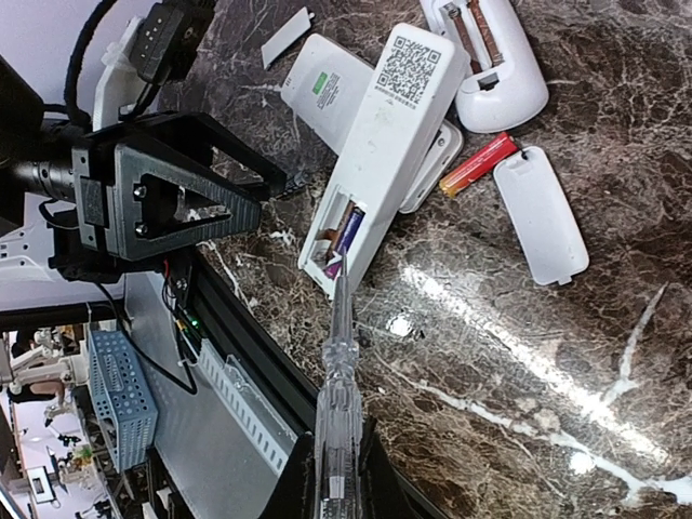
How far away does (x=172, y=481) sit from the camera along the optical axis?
58.1 cm

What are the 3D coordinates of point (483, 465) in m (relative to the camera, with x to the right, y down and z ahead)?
(0.082, 0.113, 0.172)

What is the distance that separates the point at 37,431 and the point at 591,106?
3892mm

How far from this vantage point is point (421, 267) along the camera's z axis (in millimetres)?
197

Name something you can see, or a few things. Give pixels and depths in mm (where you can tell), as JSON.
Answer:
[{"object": "loose white cover", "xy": [542, 216], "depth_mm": 145}, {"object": "clear-handled screwdriver", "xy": [337, 378]}]

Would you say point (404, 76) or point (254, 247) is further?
point (254, 247)

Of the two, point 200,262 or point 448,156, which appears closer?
point 448,156

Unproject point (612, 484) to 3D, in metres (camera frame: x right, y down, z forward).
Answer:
(0.133, 0.108, 0.120)

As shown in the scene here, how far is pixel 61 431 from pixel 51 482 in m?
0.494

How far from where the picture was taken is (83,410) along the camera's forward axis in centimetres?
258.6

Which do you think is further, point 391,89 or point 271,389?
point 271,389

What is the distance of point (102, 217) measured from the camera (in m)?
0.167

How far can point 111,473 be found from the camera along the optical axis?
7.618 ft

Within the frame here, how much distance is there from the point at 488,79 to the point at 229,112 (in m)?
0.262

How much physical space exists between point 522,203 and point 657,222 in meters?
0.063

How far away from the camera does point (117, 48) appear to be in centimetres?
15.1

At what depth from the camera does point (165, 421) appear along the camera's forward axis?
1.770 feet

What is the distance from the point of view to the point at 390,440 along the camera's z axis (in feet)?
0.712
